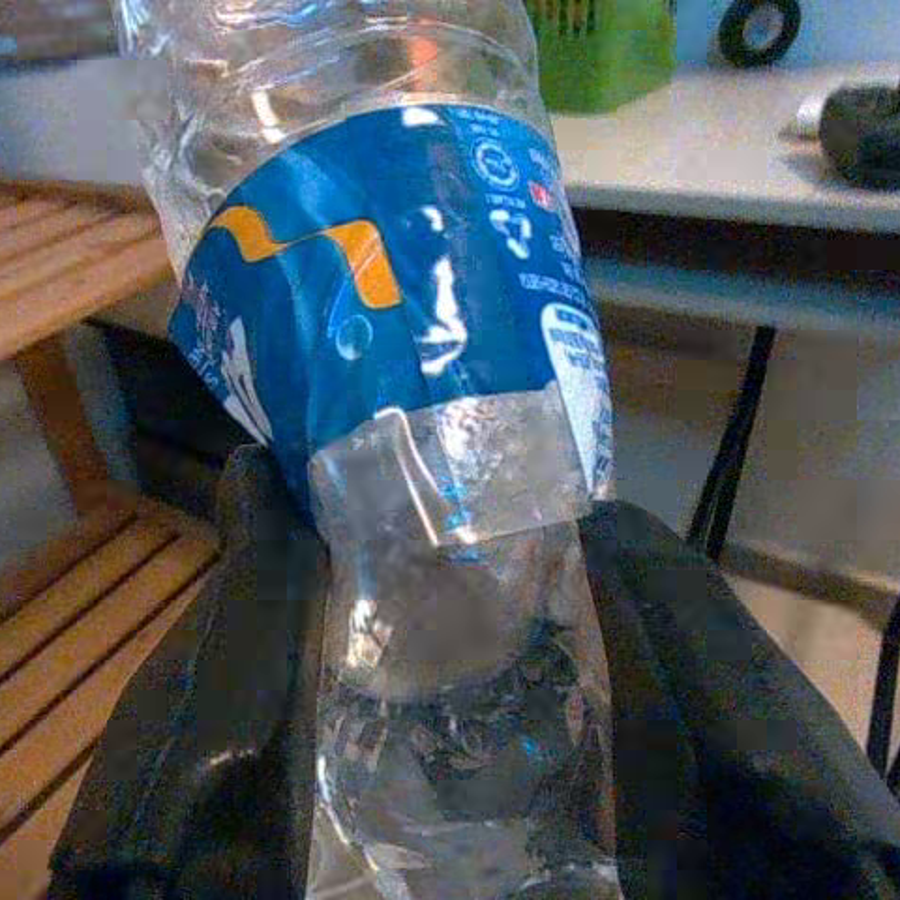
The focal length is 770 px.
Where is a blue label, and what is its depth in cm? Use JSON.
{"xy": [390, 263], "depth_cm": 8.3}
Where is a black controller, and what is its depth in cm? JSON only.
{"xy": [887, 135], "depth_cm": 37.0}
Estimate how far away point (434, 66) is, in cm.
9.9
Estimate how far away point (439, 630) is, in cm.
9.4
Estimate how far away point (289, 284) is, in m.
0.087
